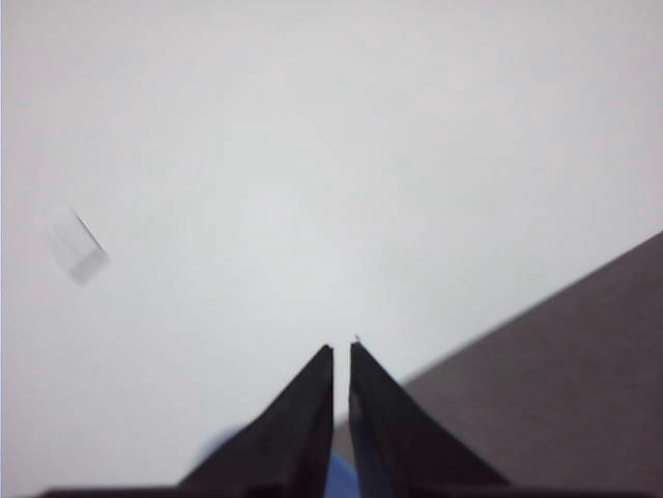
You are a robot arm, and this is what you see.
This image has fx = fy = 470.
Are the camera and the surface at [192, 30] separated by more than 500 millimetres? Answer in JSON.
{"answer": true}

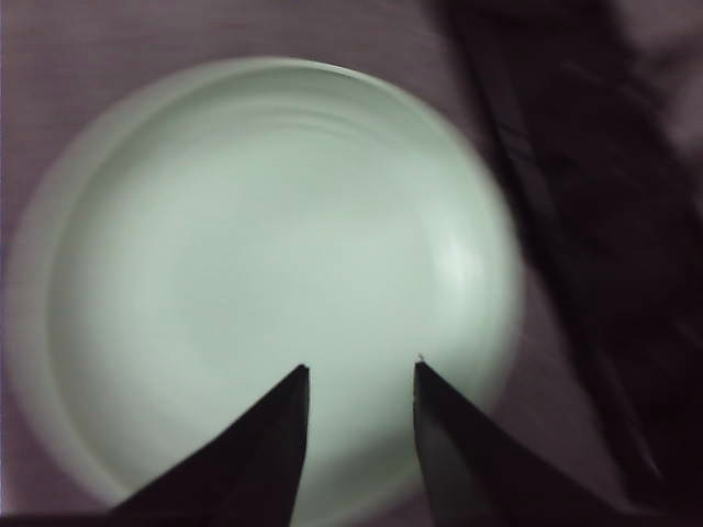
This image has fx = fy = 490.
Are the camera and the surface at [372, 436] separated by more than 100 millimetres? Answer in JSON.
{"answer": true}

